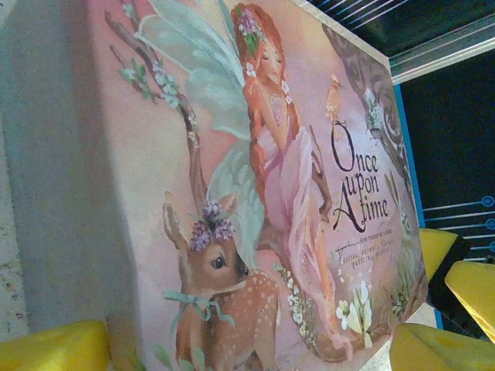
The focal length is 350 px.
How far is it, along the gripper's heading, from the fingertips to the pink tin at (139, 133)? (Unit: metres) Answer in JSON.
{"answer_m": 0.02}
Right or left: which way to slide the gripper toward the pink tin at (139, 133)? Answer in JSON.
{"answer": "left"}
